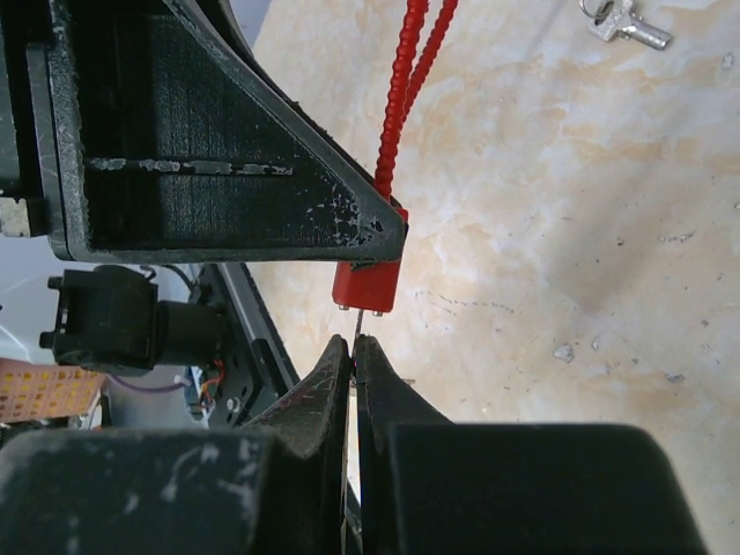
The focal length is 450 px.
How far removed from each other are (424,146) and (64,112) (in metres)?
0.22

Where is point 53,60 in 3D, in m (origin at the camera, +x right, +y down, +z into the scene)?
(-0.068, -0.048, 0.097)

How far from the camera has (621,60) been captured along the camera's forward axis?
0.20 m

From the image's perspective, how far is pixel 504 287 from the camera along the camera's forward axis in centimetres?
23.0

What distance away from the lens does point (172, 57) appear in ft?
0.36

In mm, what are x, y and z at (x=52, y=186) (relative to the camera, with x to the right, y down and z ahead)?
(-73, -22, 103)

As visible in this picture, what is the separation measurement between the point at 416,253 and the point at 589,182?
0.11 m

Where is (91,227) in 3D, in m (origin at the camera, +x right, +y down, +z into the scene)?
(-0.066, -0.013, 0.107)

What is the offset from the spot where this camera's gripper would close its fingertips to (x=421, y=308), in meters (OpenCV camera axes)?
(0.035, -0.004, 0.122)

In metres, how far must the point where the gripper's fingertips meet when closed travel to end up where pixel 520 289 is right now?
0.11

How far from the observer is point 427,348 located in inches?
10.38

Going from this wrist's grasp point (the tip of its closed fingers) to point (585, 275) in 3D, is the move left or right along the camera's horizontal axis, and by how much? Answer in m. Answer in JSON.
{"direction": "right", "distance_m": 0.099}

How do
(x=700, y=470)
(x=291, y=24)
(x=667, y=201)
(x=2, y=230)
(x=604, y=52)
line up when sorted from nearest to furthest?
(x=2, y=230), (x=700, y=470), (x=667, y=201), (x=604, y=52), (x=291, y=24)

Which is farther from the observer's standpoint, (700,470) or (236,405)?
(236,405)

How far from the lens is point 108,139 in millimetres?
109

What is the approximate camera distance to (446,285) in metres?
0.26

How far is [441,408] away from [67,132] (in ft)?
0.69

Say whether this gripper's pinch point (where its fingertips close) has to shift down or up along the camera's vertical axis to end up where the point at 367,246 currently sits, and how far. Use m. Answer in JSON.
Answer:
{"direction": "up", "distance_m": 0.029}

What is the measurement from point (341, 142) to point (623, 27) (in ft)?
0.70

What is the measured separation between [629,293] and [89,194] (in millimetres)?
192

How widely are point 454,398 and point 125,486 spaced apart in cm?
22.7

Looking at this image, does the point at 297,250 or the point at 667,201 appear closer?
the point at 297,250

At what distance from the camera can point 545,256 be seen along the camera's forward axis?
0.22 m

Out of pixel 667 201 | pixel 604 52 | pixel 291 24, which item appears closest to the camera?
pixel 667 201

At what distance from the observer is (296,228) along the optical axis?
0.12 meters

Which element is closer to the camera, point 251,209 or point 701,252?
point 251,209

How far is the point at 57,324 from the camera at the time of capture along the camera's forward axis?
0.34 m
